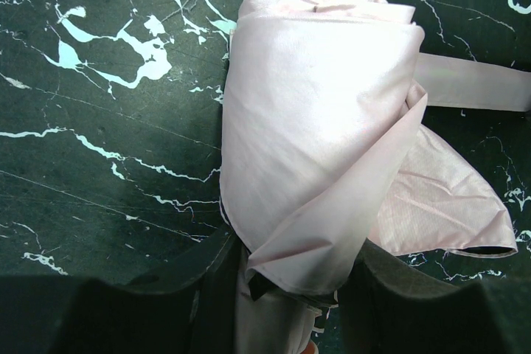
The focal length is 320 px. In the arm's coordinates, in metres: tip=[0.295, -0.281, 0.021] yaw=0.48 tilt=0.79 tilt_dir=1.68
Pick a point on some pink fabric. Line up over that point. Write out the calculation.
Pink fabric: at (341, 175)
Where the gripper would land: (283, 212)
Offset right in the picture ≈ 0.000 m
Offset up in the picture ≈ 0.026 m
Picture right, in the arm's axes = (cos(yaw), sin(yaw)) = (cos(0.48), sin(0.48)) = (0.887, 0.462)
Picture up, in the arm's axes = (-sin(yaw), cos(yaw)) = (-0.462, 0.887)
Move = offset right × picture right + offset up × picture up = 0.000 × (0.887, 0.462) + 0.026 × (-0.462, 0.887) = (-0.012, 0.023) m
Target = tip + move = (0.295, -0.281) + (-0.012, 0.023) = (0.283, -0.258) m
Distance to move = √((-0.012)² + 0.023²) = 0.026 m
Lined up to begin with (within 0.02 m)? 0.026 ≥ 0.02, so no
